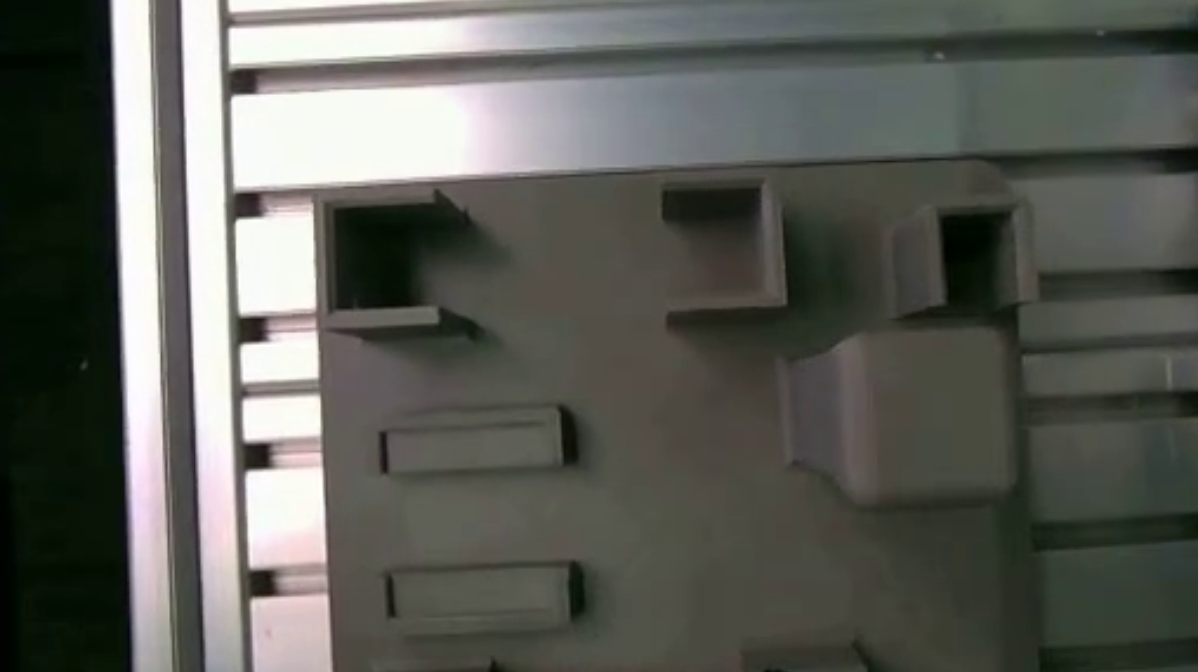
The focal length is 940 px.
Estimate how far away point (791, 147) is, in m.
0.298
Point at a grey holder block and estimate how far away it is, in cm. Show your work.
Position in the image: (902, 413)
Edge pixels: (896, 331), (904, 505)
Size in the image = √((904 − 896)² + (505 − 331)²) = 174 px
Physical size ≈ 2.8 cm
Depth = focal length × physical size / size in the image = 940 × 2.8 / 174 = 15.1 cm
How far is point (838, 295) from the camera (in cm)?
29.0
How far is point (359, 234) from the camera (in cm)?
26.6
